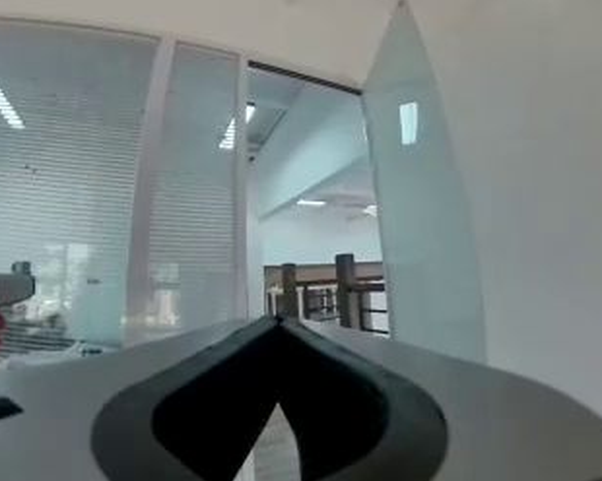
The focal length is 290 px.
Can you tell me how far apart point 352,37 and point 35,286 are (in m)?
2.518

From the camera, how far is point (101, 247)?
1.078 meters

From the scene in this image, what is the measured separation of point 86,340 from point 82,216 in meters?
0.506

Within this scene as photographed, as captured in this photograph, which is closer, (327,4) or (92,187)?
(92,187)

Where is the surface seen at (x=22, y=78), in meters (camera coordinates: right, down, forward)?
(-1.330, -0.688, 0.900)

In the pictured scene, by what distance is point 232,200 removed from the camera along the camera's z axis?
1.369 meters

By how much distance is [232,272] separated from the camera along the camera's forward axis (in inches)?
52.64

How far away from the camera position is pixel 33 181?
0.950m

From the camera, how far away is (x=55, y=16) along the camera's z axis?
943mm

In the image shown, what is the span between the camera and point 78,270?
102.8 centimetres

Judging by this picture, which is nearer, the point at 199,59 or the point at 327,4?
the point at 199,59

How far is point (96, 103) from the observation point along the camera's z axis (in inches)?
42.55

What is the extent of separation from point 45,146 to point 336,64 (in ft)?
5.939

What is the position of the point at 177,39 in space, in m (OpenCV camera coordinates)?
(-0.688, -1.080, 1.275)

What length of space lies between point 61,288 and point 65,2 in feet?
4.906

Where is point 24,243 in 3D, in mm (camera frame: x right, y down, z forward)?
(-1107, 72, 923)

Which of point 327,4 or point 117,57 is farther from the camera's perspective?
point 327,4

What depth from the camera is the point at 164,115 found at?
1.239 meters

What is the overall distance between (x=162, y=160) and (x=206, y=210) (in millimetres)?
316

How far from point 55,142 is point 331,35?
75.35 inches

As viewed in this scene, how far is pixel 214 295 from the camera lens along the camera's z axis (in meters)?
1.291
